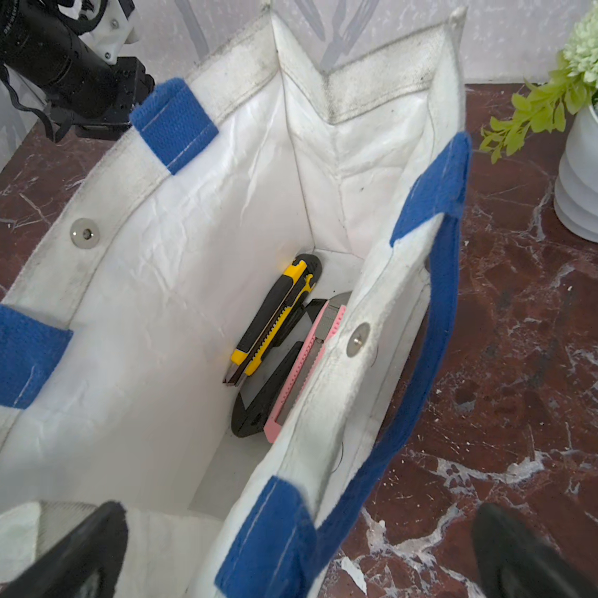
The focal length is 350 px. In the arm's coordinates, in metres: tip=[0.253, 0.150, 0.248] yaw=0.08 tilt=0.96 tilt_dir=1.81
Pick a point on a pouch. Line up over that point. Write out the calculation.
Pouch: at (155, 305)
Spot straight below the gripper: (309, 517)
Gap right in the picture ≈ -0.114 m
Gap up in the picture ≈ 0.113 m
Picture right, in the arm's axes = (cos(yaw), sin(yaw)) = (cos(0.08), sin(0.08)) = (0.997, 0.080)
Picture up, in the arm's axes = (-sin(yaw), cos(yaw)) = (-0.080, 0.997)
Move = gap right × picture right + gap up × picture up = -0.114 × (0.997, 0.080) + 0.113 × (-0.080, 0.997) = (-0.123, 0.104) m
Goal = tip + move = (0.253, 0.150) + (-0.123, 0.104) = (0.130, 0.254) m
Distance to move = √((-0.123)² + 0.104²) = 0.161 m
Lined up before the move (within 0.02 m)? 0.161 ≥ 0.02, so no
